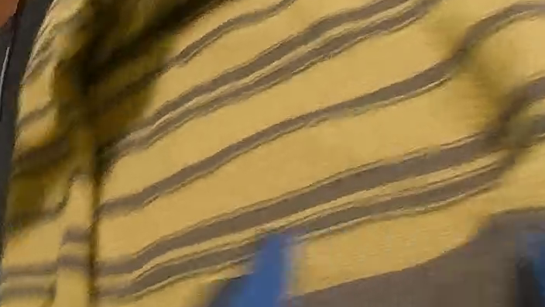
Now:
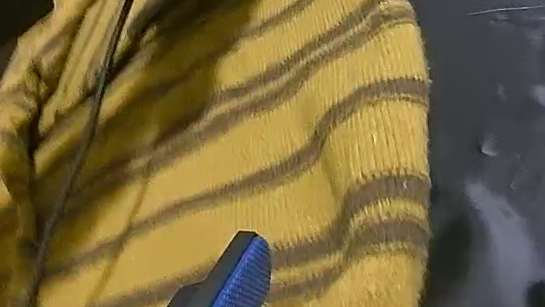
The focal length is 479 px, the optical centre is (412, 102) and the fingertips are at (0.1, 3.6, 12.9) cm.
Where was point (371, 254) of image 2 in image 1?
out of view
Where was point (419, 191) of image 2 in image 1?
out of view
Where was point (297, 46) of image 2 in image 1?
out of view
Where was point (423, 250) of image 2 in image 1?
out of view
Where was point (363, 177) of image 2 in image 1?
[535, 74]
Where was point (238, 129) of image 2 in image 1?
[357, 50]
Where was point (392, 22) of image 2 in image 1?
out of view
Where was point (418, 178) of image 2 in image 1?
out of view
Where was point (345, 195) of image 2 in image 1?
[511, 92]
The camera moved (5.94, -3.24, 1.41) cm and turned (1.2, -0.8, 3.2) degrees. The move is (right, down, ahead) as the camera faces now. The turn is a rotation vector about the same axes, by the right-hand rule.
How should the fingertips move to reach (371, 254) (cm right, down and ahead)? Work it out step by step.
In image 1: out of view, so can't triangulate
Estimated depth ≈ 14.0 cm
Right of the camera ≈ -1.2 cm
Down from the camera ≈ 4.6 cm
From the fingertips = (right, down, depth) - fingertips = (-1.2, 4.6, 14.0) - (0.1, 3.6, 12.9) = (-1.3, 1.0, 1.1) cm
Between the fingers? maybe
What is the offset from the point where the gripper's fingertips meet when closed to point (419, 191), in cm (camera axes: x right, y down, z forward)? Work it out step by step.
In image 1: out of view, so can't triangulate
Estimated depth ≈ 15.2 cm
Right of the camera = (x - centre x) · depth / focal length = (419 - 412) · 15.2 / 479 = 0.2 cm
Down from the camera = (y - centre y) · depth / focal length = (191 - 102) · 15.2 / 479 = 2.8 cm
From the fingertips = (right, down, depth) - fingertips = (0.2, 2.8, 15.2) - (0.1, 3.6, 12.9) = (0.1, -0.8, 2.3) cm
Between the fingers? no
